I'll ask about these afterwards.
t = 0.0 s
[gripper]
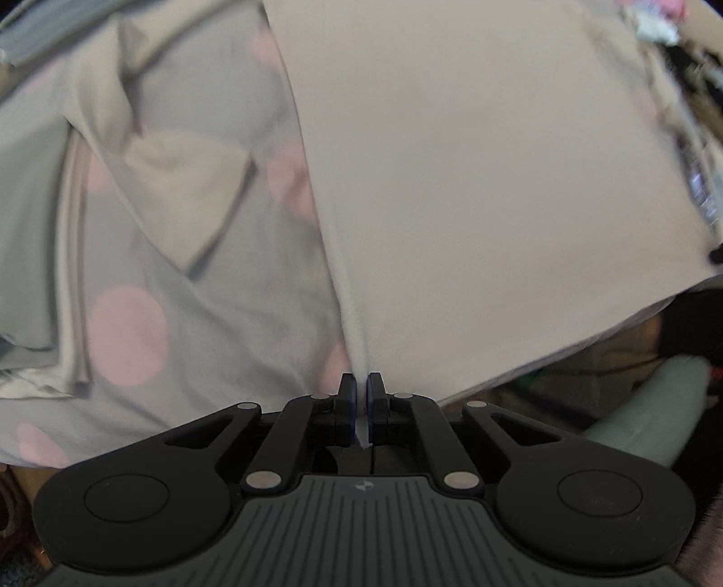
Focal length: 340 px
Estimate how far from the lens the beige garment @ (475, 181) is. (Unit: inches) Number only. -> 9
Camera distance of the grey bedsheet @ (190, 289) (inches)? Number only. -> 8
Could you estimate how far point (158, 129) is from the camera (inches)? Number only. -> 8
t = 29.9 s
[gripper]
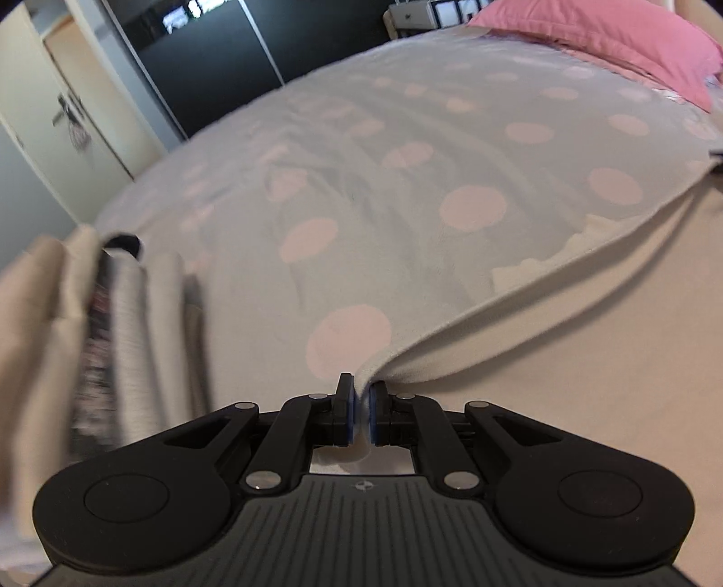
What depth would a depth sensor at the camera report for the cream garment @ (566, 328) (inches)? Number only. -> 8
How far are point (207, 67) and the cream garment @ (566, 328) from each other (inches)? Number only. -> 87
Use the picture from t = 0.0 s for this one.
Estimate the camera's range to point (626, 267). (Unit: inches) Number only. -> 9
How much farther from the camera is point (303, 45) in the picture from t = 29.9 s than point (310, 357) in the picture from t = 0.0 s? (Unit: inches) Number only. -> 55
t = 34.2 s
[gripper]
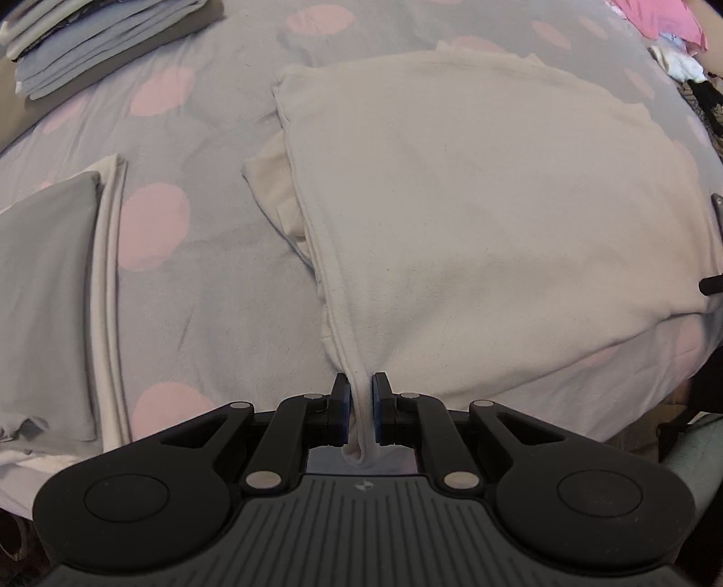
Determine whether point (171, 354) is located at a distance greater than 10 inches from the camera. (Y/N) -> N
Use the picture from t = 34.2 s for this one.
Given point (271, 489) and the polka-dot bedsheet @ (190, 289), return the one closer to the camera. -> point (271, 489)
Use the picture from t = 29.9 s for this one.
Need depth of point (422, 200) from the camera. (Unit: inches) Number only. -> 13
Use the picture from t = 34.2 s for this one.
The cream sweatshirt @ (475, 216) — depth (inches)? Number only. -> 8
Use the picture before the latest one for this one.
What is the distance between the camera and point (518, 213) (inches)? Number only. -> 11
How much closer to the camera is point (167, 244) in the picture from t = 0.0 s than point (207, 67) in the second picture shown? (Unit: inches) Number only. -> 51
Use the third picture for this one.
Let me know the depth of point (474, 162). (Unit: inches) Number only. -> 9
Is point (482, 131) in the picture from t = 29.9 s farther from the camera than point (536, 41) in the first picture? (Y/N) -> Y
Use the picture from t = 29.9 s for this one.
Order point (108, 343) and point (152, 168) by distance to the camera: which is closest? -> point (108, 343)
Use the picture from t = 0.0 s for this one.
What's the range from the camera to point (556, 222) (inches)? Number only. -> 9
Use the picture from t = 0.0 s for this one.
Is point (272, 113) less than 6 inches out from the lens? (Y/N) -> N
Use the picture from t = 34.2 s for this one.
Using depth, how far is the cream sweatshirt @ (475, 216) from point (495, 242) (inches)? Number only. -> 1
